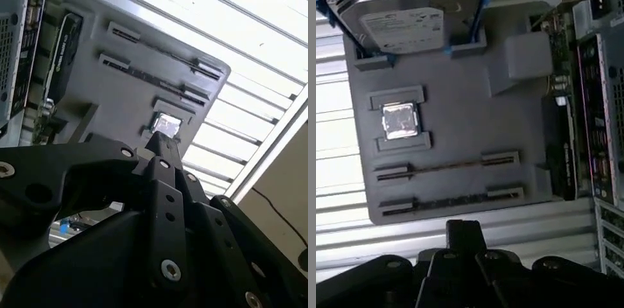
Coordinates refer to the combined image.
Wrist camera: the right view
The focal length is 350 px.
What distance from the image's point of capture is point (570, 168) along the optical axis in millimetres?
299

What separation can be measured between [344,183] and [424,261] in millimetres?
264

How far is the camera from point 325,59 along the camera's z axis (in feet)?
1.13

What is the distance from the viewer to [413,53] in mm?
345

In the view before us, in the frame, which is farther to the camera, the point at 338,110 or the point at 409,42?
the point at 338,110

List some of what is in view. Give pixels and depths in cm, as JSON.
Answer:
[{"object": "grey parts tray", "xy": [456, 110], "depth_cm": 35.5}, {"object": "ram", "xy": [447, 203], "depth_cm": 36.2}, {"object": "small square processor chip", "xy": [401, 121], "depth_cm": 34.0}, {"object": "hard drive", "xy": [408, 20], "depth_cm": 24.8}]

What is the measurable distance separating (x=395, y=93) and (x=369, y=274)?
258 millimetres

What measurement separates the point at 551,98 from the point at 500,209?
0.438 feet

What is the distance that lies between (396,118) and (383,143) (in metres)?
0.03

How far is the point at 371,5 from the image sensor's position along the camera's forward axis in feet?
0.69

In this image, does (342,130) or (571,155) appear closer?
(571,155)

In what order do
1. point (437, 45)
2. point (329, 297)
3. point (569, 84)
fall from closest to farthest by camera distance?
1. point (329, 297)
2. point (569, 84)
3. point (437, 45)

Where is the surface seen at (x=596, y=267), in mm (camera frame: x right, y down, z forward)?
(136, 123, 393)

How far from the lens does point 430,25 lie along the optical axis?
0.27 m

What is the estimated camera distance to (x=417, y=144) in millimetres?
347

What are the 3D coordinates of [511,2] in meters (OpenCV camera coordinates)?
(0.043, -0.159, 0.359)

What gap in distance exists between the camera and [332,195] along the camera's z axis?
35.8 cm

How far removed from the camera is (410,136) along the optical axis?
13.47 inches
